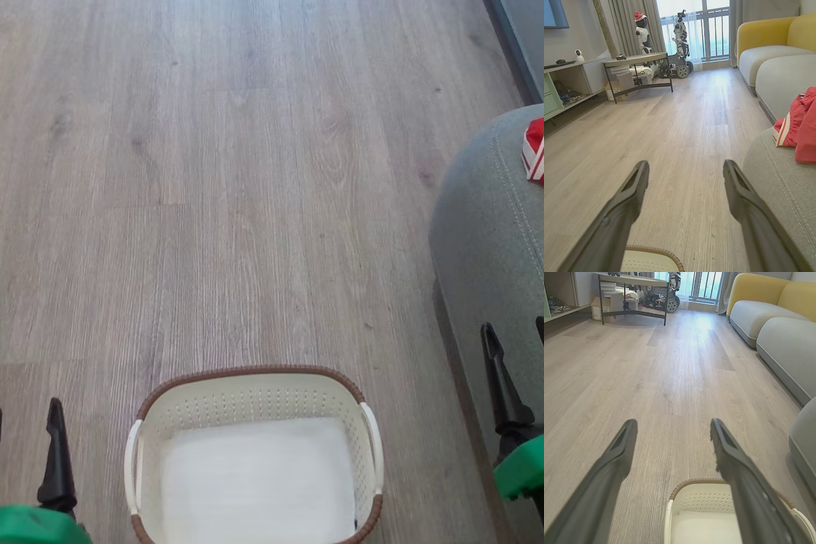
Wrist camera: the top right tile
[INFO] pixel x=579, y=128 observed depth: 5.7 ft
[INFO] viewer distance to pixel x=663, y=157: 3.6 ft
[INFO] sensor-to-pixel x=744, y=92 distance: 6.4 ft
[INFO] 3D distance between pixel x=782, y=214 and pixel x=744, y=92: 6.0 ft
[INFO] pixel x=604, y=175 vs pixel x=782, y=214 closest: Pixel x=782, y=214
